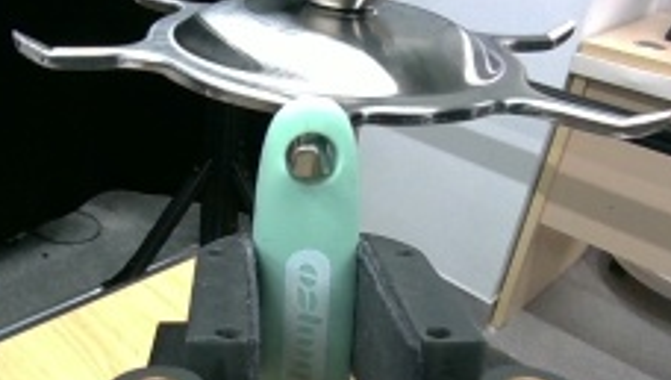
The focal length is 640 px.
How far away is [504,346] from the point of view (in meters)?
1.645

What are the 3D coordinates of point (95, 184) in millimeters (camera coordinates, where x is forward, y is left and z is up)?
(1828, 711, 19)

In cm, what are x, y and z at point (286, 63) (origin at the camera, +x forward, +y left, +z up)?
(12.7, 1.0, 2.4)

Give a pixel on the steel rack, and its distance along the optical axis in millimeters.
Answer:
[334, 39], 134 millimeters

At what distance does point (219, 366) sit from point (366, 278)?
0.031 meters

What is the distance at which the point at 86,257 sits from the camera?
5.682 ft

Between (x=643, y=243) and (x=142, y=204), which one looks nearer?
(x=643, y=243)

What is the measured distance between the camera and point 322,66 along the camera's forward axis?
127mm

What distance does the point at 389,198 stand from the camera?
1.800 m

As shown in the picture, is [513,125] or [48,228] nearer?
[513,125]

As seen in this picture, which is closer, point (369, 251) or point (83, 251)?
point (369, 251)

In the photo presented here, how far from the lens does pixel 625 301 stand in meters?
1.898

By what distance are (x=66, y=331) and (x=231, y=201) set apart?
45.64 inches

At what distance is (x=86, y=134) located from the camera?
68.25 inches

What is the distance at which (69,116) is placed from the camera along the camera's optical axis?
1665mm

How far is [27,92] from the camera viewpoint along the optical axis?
1.542 metres

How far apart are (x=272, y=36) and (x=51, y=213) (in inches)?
70.74

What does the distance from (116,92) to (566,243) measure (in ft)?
4.339
